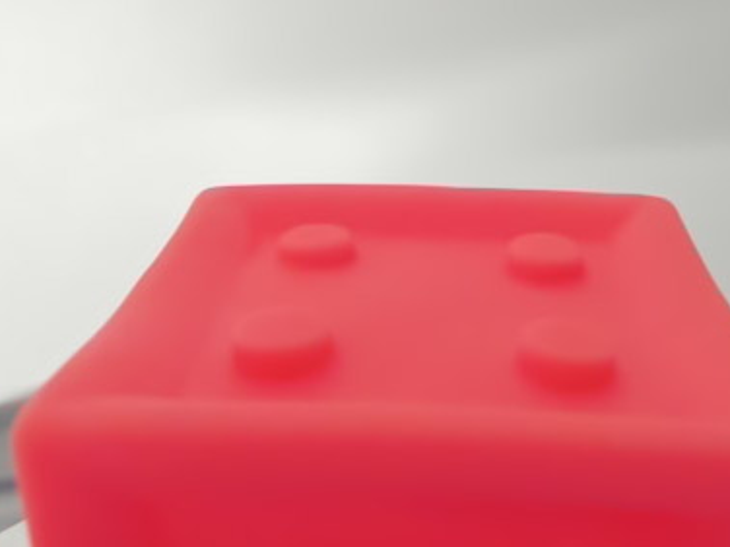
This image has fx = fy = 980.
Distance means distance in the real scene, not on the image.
**Question:** Measure how far the spot at (x=721, y=127) and the spot at (x=136, y=80) are from each other.
**Answer:** 6 in

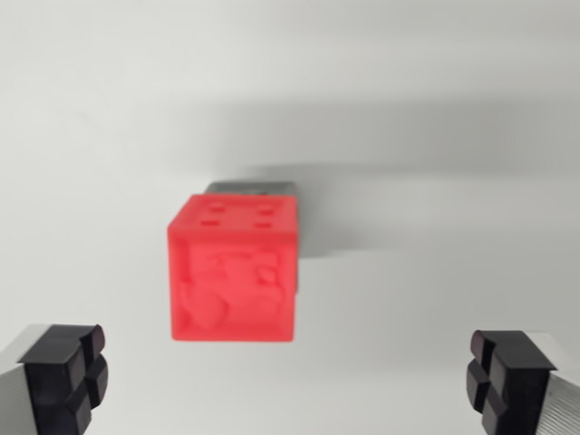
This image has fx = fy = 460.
**Question:** Measure how far the spot at (x=520, y=290) and the spot at (x=312, y=213) are from each other.
**Answer:** 6 in

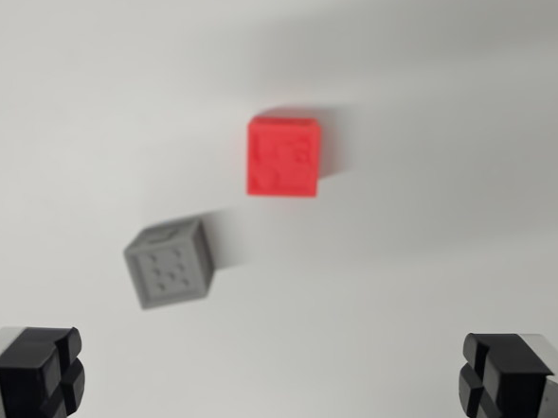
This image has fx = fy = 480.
**Question:** Measure how far the spot at (x=95, y=114) and the spot at (x=446, y=391) are from each other.
**Answer:** 16 in

